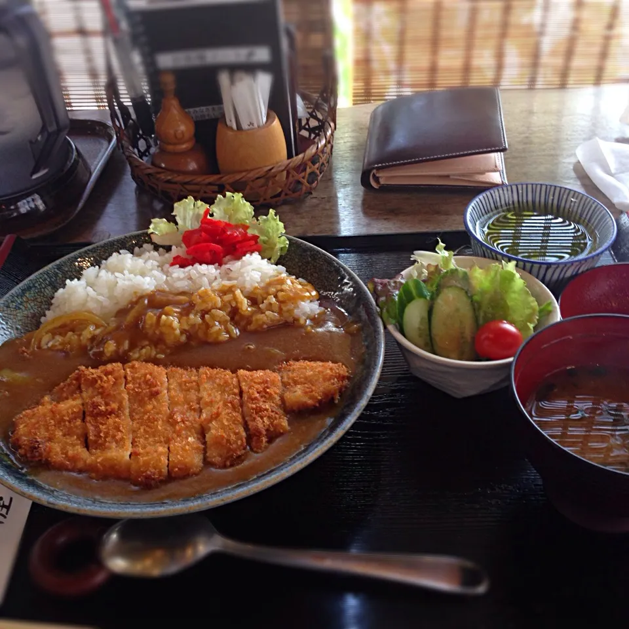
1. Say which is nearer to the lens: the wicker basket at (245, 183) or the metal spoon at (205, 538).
the metal spoon
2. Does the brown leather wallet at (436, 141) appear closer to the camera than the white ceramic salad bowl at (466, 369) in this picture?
no
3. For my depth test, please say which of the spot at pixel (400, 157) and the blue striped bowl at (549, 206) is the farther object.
the spot at pixel (400, 157)
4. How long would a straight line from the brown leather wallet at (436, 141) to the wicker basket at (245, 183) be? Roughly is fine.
16 cm
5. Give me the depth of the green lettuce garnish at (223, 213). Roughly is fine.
55 cm
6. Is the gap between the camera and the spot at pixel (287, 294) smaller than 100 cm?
yes
